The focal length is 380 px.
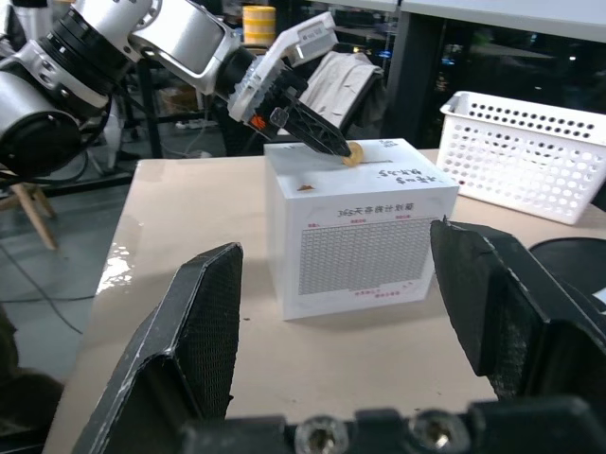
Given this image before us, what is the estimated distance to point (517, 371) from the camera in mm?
65

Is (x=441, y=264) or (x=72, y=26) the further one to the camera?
(x=72, y=26)

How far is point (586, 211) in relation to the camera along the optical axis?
59.6 centimetres

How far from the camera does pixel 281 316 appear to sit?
1.265 feet

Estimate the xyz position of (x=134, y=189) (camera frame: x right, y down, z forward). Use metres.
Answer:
(-0.255, -0.056, 0.581)

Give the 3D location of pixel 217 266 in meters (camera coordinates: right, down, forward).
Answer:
(-0.018, 0.009, 0.083)

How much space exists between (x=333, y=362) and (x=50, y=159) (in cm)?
30.6

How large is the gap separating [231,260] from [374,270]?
0.920ft

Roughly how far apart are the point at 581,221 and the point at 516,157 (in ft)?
0.530

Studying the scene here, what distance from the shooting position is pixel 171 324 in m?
0.064

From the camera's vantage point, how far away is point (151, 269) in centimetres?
43.1

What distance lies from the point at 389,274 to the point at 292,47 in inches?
8.75

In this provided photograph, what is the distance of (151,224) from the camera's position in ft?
1.657

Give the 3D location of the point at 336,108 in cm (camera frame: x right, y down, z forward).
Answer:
(13.3, -40.5, 128.3)

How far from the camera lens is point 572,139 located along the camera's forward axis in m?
0.490

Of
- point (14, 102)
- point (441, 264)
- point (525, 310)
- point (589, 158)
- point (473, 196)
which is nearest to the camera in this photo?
point (525, 310)

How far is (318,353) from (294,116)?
0.222 meters

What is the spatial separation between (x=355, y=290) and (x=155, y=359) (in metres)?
0.322

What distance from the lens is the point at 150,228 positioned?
0.499 meters

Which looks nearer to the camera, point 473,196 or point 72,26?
point 72,26

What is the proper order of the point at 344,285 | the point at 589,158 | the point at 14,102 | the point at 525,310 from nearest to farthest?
the point at 525,310 → the point at 14,102 → the point at 344,285 → the point at 589,158

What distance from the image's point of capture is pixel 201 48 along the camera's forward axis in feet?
0.979

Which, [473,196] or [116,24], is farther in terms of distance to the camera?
[473,196]
